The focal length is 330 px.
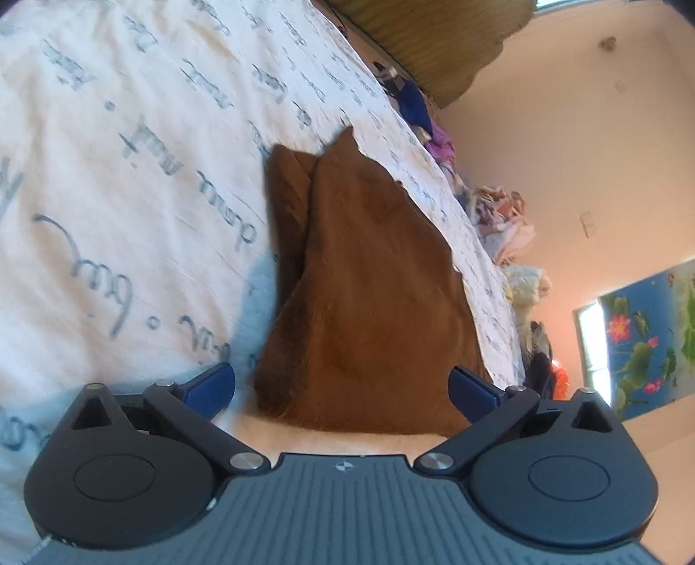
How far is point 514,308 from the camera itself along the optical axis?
0.982 meters

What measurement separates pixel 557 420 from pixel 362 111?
15.16 inches

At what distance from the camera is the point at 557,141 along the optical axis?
1697mm

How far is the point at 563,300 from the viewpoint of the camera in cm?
198.8

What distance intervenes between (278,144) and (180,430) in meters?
0.188

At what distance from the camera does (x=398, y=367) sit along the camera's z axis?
0.264 m

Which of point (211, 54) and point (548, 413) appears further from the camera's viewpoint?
point (211, 54)

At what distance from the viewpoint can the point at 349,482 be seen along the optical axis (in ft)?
0.180

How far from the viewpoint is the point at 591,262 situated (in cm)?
181.3

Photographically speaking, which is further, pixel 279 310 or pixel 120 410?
pixel 279 310

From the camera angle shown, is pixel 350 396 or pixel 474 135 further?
pixel 474 135

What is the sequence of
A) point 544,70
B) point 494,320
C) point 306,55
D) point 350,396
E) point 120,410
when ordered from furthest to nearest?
point 544,70, point 494,320, point 306,55, point 350,396, point 120,410

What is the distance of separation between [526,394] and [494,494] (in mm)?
49

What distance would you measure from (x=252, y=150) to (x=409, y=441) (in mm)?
255

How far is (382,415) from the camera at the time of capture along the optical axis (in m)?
0.226

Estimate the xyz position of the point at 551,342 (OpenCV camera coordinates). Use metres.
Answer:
(1.618, 0.390, 2.104)

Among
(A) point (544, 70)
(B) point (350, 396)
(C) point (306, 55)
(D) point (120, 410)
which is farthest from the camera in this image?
(A) point (544, 70)

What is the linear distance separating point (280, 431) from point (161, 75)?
0.658 ft

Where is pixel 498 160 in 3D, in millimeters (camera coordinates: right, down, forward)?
(1088, -910, 1939)

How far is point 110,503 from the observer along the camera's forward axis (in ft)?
0.126

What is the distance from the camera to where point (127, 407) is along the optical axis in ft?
0.254

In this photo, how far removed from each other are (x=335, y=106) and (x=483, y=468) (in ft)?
1.102

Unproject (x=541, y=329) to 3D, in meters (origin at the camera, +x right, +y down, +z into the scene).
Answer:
(0.962, 0.179, 1.343)
